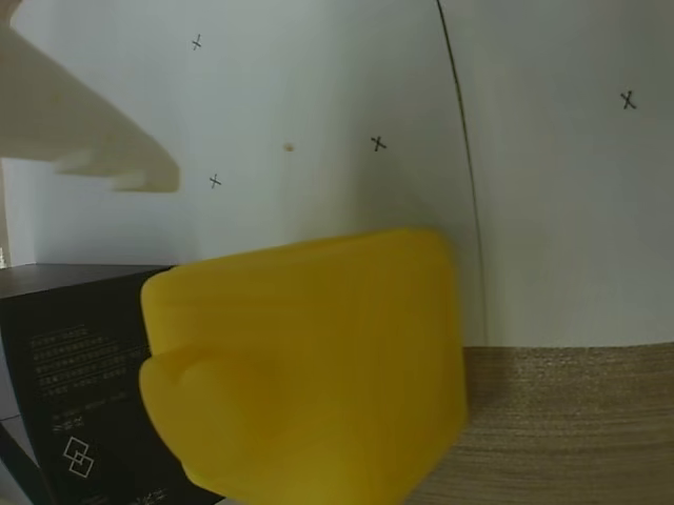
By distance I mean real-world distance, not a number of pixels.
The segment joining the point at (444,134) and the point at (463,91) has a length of 0.6 inches.
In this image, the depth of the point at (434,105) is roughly 3.9 inches.
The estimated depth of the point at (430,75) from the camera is 3.8 inches.
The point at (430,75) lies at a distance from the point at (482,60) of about 0.7 inches.
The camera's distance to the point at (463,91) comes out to 3.7 inches.
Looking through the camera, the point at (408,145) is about 4.2 inches away.
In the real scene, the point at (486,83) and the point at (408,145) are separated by 1.3 inches, point to point.
